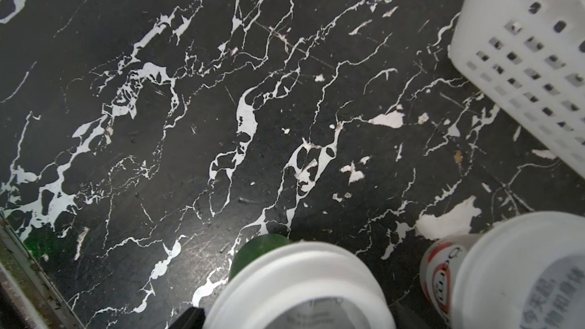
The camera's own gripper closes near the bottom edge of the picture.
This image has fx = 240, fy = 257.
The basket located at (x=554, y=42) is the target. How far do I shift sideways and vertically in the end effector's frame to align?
Right 10.0 centimeters and up 9.0 centimeters
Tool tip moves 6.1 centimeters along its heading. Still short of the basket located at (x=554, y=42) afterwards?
No
